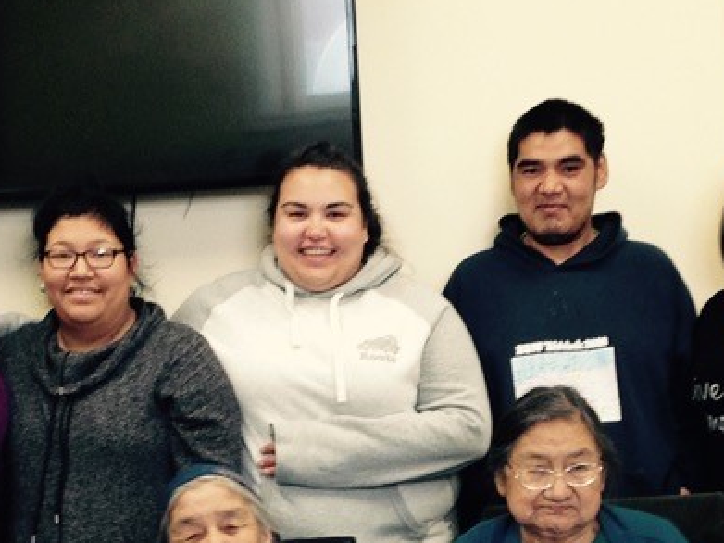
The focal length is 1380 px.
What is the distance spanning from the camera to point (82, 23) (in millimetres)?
3175

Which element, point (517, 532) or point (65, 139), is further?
point (65, 139)

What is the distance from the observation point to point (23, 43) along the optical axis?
3164 mm

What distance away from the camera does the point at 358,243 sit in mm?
2858

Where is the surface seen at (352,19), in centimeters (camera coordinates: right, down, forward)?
(-3, -58, 321)

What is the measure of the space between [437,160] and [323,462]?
940 millimetres

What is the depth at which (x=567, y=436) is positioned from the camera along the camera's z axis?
2.36 meters

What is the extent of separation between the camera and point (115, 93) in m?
3.19

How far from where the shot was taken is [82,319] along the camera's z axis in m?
2.68

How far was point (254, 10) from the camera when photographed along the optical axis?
10.5ft

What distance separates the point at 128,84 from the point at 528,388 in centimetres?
115

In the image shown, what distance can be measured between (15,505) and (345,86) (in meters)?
1.23

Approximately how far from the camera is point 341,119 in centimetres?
323

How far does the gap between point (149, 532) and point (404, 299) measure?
0.71 m

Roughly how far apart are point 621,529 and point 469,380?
515 mm

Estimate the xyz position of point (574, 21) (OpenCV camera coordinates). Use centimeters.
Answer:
(50, -59, 334)

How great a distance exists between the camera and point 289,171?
287 centimetres

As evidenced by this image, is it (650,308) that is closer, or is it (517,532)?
(517,532)

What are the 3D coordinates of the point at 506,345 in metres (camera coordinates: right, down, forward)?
(0.31, 0.16, 3.00)

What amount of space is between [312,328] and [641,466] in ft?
2.49
